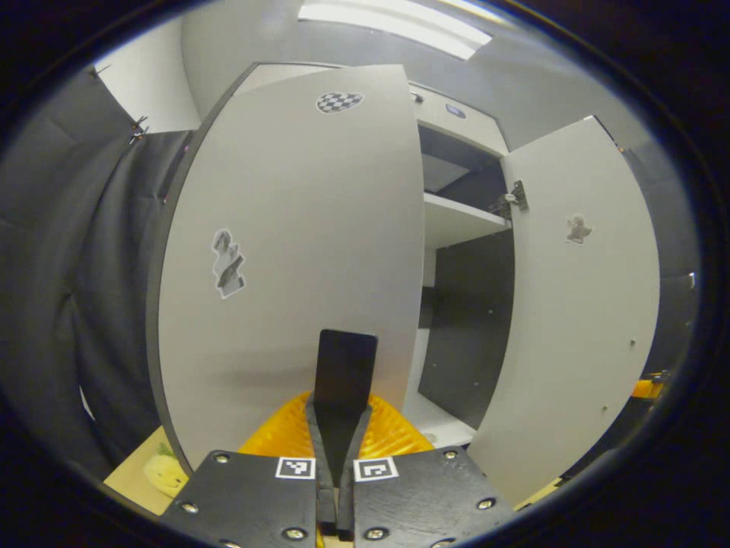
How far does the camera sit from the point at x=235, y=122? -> About 18.6 cm from the camera.
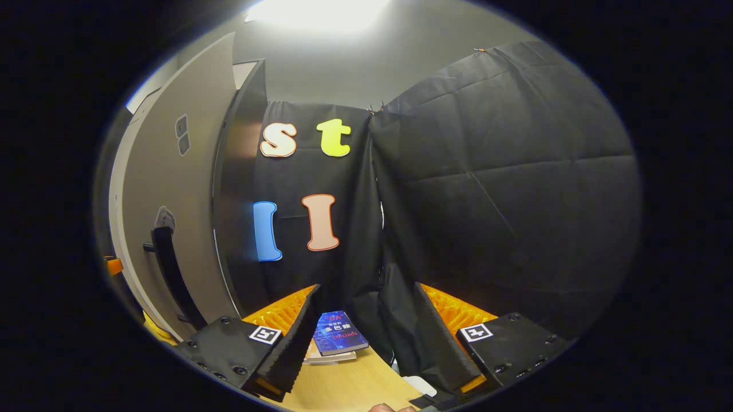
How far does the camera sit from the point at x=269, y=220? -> About 73.1 cm from the camera.
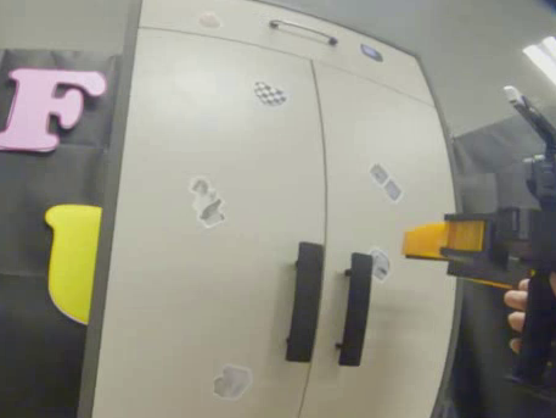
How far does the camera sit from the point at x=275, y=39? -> About 58.4 cm from the camera.
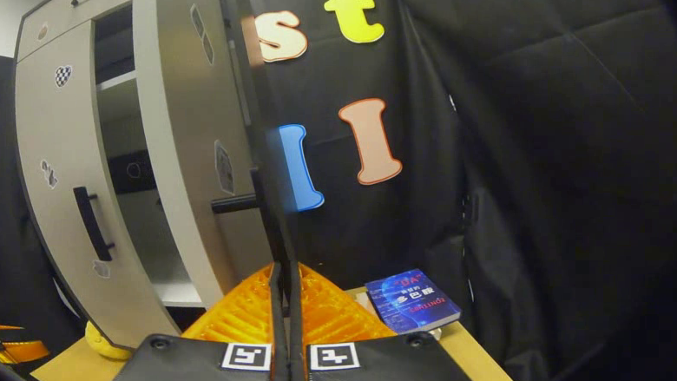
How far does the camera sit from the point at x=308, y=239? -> About 93.9 cm from the camera.
